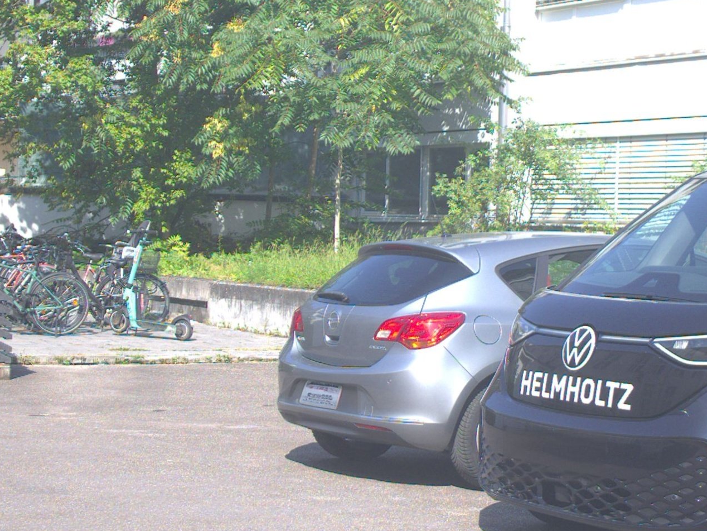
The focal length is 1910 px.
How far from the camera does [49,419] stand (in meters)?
14.8

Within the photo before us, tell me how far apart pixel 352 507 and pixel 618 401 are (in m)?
2.39

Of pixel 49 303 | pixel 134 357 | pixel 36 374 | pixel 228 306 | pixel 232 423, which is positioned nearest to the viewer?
pixel 232 423

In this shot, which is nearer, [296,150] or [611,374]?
[611,374]

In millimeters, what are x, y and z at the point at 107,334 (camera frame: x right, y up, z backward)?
(-2840, -793, -22029)

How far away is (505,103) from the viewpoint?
28.8m

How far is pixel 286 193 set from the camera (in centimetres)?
2989

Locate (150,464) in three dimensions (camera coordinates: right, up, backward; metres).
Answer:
(-1.24, -1.21, -11.65)

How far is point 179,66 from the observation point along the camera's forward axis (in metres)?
25.9

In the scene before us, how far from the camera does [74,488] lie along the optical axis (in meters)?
10.4

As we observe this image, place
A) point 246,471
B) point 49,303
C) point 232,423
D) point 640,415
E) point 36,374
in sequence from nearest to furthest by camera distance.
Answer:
1. point 640,415
2. point 246,471
3. point 232,423
4. point 36,374
5. point 49,303

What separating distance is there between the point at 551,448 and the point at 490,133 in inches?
821

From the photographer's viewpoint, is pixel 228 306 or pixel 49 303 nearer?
pixel 49 303

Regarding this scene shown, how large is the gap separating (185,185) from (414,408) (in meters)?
17.5

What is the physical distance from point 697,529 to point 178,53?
18.8 meters

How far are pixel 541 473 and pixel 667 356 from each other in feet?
3.04

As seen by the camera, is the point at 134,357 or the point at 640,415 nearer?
the point at 640,415

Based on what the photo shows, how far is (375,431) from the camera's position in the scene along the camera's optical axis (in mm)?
10778

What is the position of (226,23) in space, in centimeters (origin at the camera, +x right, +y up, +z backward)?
(-173, 327, -2602)

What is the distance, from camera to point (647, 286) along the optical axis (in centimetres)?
899

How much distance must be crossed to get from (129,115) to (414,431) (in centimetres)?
1696

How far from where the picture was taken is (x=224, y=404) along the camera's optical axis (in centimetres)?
1590

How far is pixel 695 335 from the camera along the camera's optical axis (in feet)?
27.0
